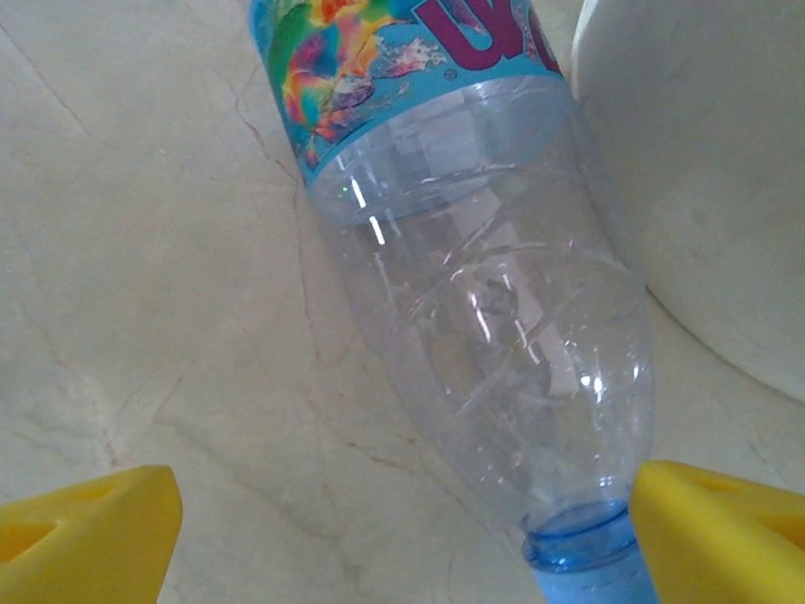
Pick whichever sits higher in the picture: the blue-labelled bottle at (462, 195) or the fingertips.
In the picture, the blue-labelled bottle at (462, 195) appears higher than the fingertips.
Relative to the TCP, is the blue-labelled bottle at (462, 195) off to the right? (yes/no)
Yes.
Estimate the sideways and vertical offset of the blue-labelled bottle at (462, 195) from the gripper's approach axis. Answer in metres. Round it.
It's 0.01 metres to the right and 0.05 metres up in the gripper's frame.
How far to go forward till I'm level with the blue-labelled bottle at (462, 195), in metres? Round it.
Roughly 0.03 metres ahead of the tips.
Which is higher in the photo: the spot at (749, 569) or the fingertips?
In the photo, the fingertips appear higher than the spot at (749, 569).
